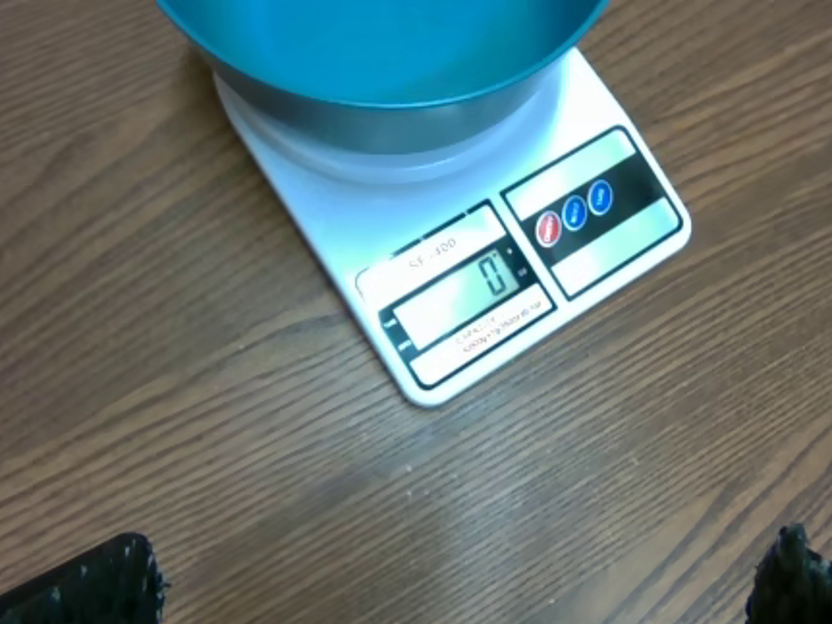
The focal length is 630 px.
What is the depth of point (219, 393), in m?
0.259
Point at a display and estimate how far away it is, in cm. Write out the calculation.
Pixel: (479, 283)
Edges: (406, 329), (508, 266)
Size in the image = sqrt((508 - 406)^2 + (329 - 266)^2) = 120 px
Real size ≈ 5.1 cm
Distance = focal length * real size / size in the image = 630 * 5.1 / 120 = 26.8 cm
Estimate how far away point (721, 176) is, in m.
0.306
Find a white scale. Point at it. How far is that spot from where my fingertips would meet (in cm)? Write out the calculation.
Where the fingertips would meet: pixel (461, 571), depth ≈ 9.5 cm
White scale: pixel (475, 238), depth ≈ 26.4 cm
Forward = object depth - fingertip depth = 26.4 - 9.5 = 16.9 cm
Right of the fingertips ≈ 0.4 cm
Down from the fingertips ≈ -8.0 cm
Total distance = sqrt(forward^2 + right^2 + down^2) = sqrt(16.9^2 + 0.4^2 + (-8.0)^2) = 18.7 cm
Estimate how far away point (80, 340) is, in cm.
25.8
